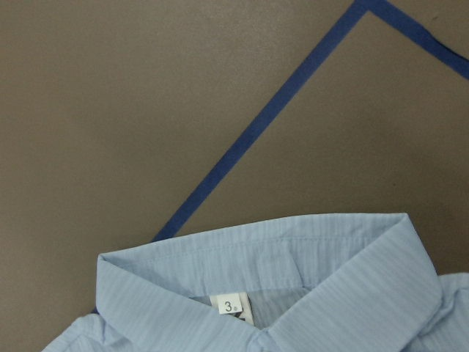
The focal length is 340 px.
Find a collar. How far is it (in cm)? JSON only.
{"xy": [363, 264], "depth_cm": 19.1}
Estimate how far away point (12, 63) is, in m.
0.279
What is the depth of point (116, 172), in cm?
24.5
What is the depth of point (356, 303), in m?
0.192
